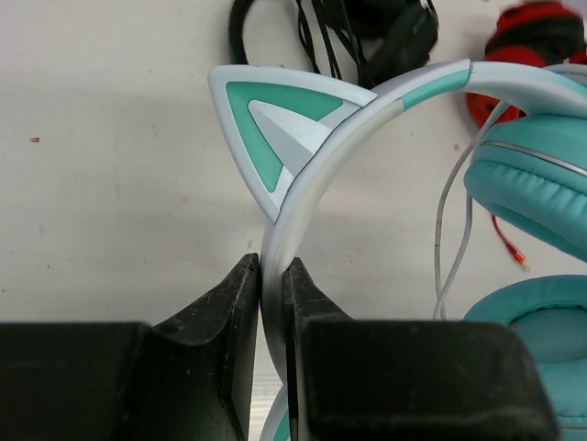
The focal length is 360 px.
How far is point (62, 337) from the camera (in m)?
0.034
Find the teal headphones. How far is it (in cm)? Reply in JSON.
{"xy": [527, 184], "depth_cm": 12.5}
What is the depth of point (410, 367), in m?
0.032
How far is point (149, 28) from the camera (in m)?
0.330
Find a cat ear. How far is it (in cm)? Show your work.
Position in the image: (276, 129)
Edges: (214, 69), (317, 152)
Apparent size = √((317 - 214)² + (152 - 69)²) = 132 px
Real size ≈ 4.1 cm
Depth = focal length · real size / apparent size = 360 · 4.1 / 132 = 11.2 cm
